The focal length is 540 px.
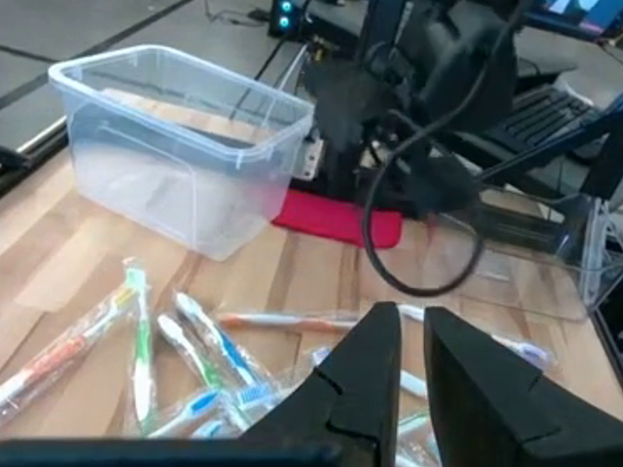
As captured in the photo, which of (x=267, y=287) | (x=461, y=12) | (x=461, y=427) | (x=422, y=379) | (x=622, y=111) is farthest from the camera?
(x=622, y=111)

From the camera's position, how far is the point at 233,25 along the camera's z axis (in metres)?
4.296

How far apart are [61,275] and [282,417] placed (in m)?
0.543

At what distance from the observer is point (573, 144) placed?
701 millimetres

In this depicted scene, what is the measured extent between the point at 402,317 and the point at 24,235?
1.341 ft

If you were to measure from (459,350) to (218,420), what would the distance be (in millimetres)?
394

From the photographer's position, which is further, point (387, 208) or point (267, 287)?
point (387, 208)

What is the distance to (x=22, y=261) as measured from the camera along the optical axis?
557 mm

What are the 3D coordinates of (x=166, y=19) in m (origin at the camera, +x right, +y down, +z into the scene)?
(-1.054, -1.578, 4.087)

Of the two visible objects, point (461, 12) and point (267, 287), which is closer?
point (461, 12)

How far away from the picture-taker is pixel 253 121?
2.329 feet

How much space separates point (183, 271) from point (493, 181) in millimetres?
439

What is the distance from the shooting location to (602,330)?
648mm

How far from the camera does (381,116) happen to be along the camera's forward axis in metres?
0.416

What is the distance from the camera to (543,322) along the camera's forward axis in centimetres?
64.0

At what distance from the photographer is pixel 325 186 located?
0.776 meters

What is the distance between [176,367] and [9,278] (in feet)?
0.620

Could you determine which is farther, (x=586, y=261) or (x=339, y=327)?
(x=586, y=261)

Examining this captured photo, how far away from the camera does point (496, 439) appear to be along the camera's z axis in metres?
0.064

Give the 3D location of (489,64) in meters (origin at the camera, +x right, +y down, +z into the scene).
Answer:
(0.119, -0.112, 0.350)

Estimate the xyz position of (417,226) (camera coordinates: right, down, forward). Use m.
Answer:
(0.152, -0.010, 0.762)

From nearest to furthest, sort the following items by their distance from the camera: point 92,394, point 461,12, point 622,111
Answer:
point 461,12, point 92,394, point 622,111
